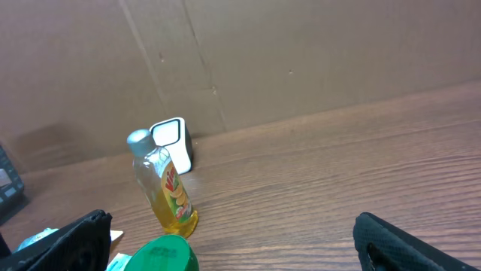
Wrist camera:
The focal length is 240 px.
From the jaws, how far left or right is the green-lidded jar?
Options: left: 68 mm | right: 68 mm
left: 68 mm
How much approach distance remains between the fingertips and the bottle seen at (158, 177)?
Options: 409 mm | 191 mm | 89 mm
191 mm
What's the forward offset of the green-lidded jar from the fingertips along the tool axis?
Options: 19 mm | 87 mm | 41 mm
87 mm
How far do the fingertips need to slide left or right to match up with the bottle seen at (158, 177)?
Options: left: 105 mm | right: 105 mm
left: 105 mm
I'd like to know the vertical offset, gripper frame, from my fingers' line to the green-lidded jar.
Options: down: 126 mm | up: 126 mm
down: 126 mm
